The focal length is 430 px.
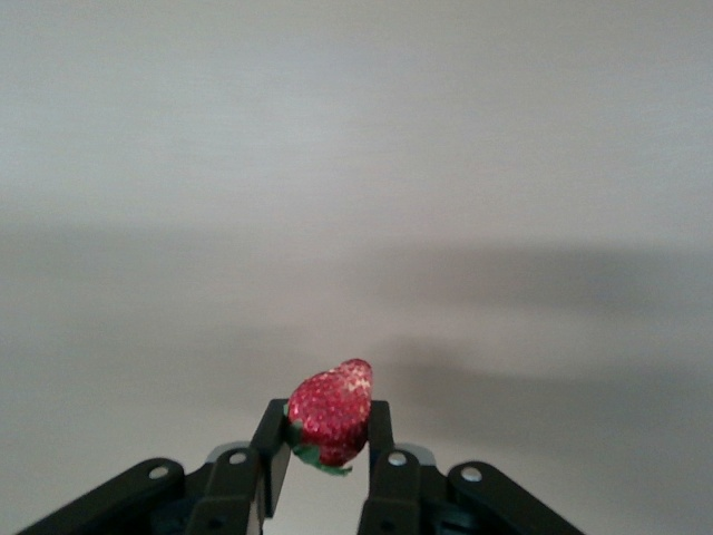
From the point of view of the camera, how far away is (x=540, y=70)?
19.1 cm

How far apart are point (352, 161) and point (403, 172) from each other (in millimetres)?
26

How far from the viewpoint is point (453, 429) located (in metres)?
0.23

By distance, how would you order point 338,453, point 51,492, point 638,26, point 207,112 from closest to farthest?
point 338,453, point 638,26, point 207,112, point 51,492

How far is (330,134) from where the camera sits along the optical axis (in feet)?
0.69

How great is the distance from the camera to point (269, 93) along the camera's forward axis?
21.2 centimetres

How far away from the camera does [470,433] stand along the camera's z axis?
22.8cm

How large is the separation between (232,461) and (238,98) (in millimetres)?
172

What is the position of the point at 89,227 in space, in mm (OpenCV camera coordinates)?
(-153, -23, 243)

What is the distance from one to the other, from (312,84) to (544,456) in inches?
8.76

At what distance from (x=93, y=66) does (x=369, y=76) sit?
0.15 metres

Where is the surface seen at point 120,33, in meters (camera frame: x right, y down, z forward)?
(-0.123, -0.121, 0.220)

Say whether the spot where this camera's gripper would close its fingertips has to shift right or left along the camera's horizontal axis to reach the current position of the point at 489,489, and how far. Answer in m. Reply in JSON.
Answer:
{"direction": "right", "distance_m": 0.042}

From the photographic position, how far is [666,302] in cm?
19.9

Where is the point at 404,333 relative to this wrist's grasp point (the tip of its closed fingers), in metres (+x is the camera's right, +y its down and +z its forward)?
(0.034, -0.026, 0.060)

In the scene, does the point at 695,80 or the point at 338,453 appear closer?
the point at 338,453

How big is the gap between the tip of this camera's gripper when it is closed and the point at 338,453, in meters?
0.03

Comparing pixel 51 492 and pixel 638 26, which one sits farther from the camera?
pixel 51 492

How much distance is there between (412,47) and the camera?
19.8cm

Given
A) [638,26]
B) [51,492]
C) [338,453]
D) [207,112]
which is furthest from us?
[51,492]

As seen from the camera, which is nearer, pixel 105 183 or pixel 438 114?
pixel 438 114

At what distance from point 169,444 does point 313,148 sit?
196 mm

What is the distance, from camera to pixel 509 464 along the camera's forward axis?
22.7cm

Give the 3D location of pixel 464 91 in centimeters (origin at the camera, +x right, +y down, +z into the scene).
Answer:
(4.8, -8.2, 19.7)

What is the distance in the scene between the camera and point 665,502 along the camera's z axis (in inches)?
8.53

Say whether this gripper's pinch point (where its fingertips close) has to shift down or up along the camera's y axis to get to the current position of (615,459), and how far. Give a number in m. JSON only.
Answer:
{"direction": "down", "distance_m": 0.037}

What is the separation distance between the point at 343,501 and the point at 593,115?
0.24 metres
